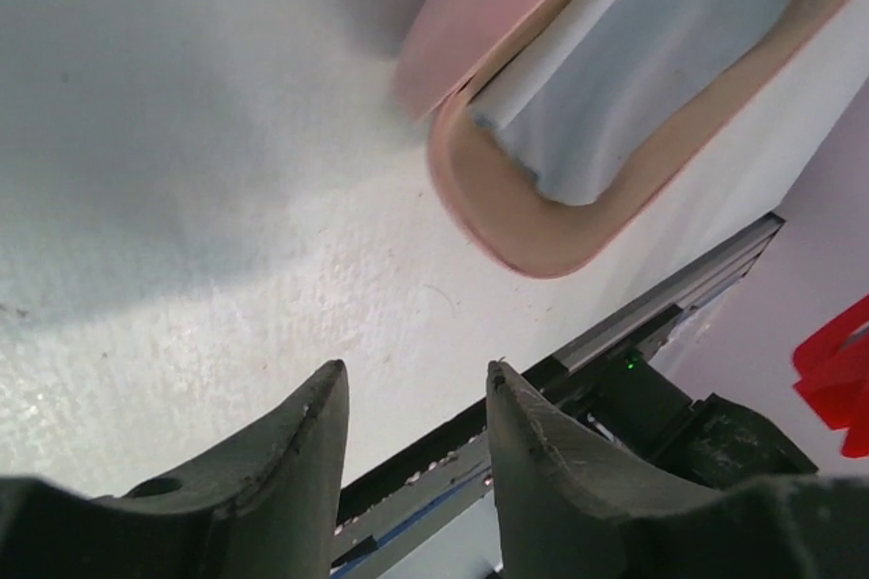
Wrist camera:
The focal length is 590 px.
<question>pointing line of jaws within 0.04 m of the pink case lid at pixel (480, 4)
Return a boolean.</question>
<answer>false</answer>
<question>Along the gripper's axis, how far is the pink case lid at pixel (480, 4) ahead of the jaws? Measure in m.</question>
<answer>0.018 m</answer>
